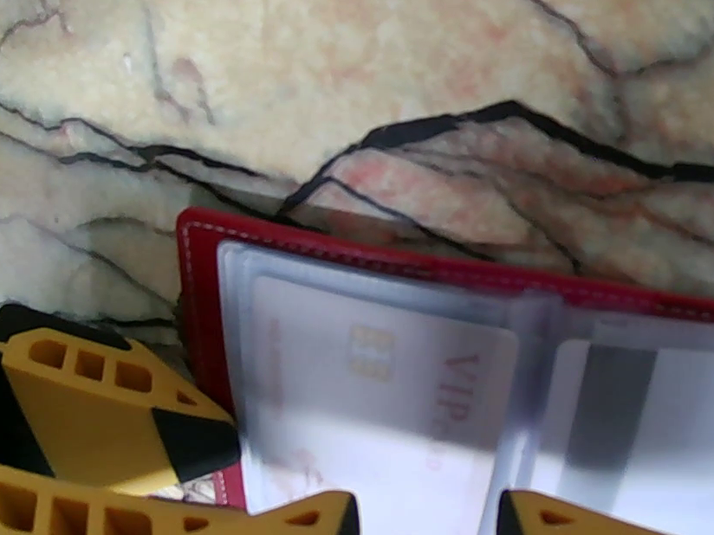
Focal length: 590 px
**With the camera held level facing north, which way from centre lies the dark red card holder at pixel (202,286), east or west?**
West.

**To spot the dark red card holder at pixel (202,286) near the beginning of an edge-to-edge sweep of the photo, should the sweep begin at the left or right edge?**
Left.

